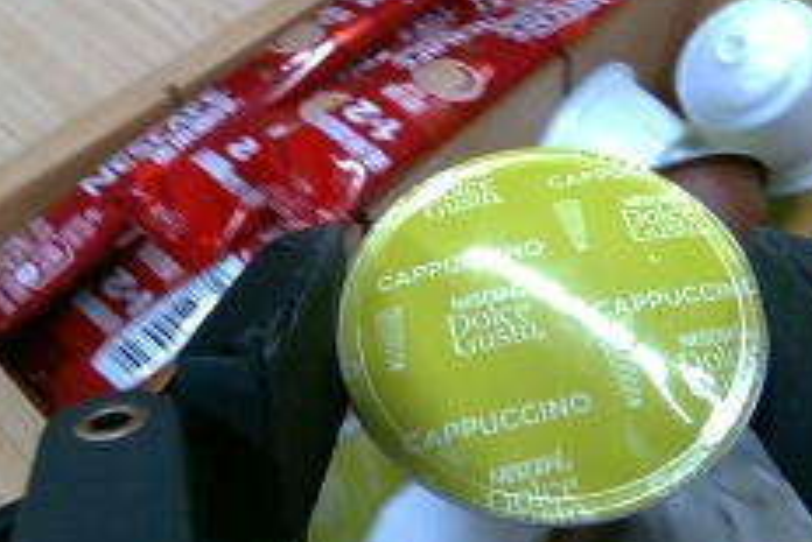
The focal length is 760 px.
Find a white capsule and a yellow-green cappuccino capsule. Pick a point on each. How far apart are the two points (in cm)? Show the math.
White capsule: pixel (775, 64), depth ≈ 18.1 cm
Yellow-green cappuccino capsule: pixel (551, 326), depth ≈ 8.2 cm
Offset across the image ≈ 8.3 cm
Depth offset = 18.1 - 8.2 = 9.9 cm
Straight-line distance = sqrt(offset across the image^2 + depth offset^2) = sqrt(8.3^2 + 9.9^2) = 12.9 cm
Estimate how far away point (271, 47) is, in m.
0.19
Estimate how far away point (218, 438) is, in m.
0.07
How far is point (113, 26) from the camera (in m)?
0.33
